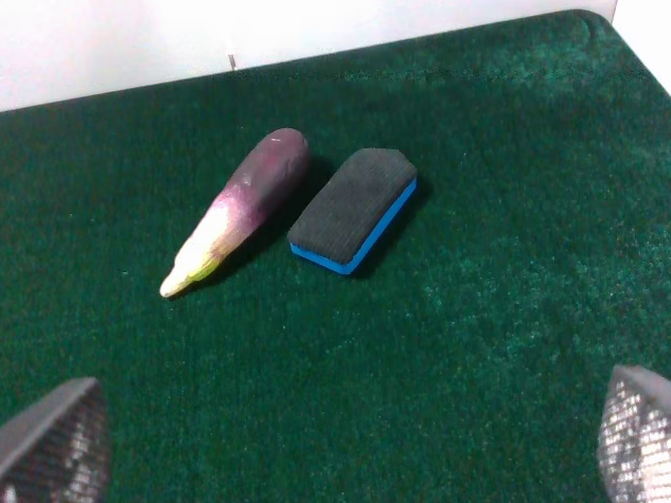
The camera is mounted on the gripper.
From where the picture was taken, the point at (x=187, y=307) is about 476 millimeters away.
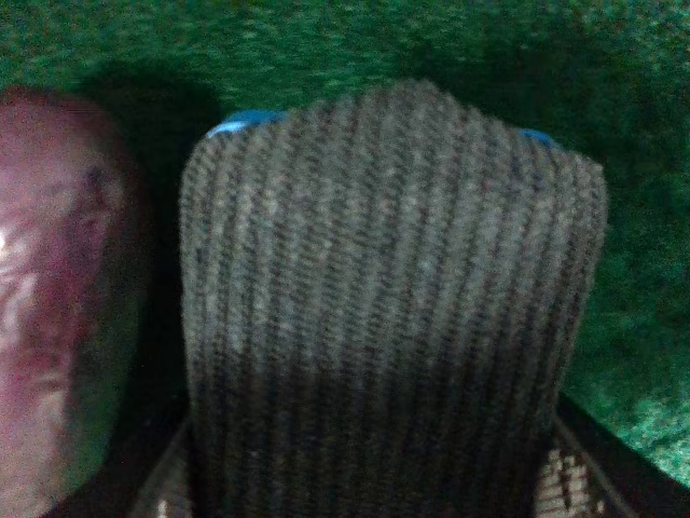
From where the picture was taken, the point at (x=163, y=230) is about 150 millimeters away.
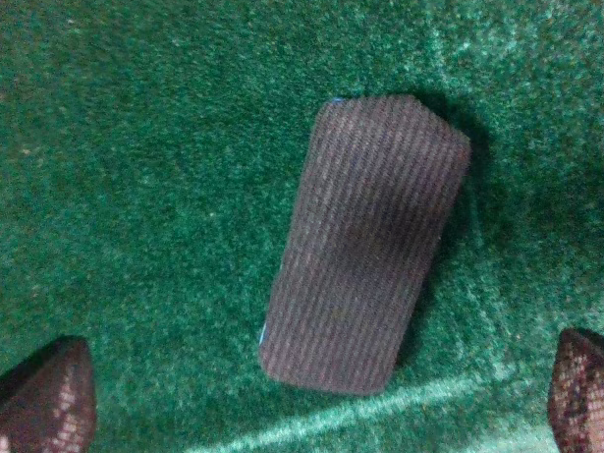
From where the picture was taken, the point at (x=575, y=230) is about 244 millimeters away.
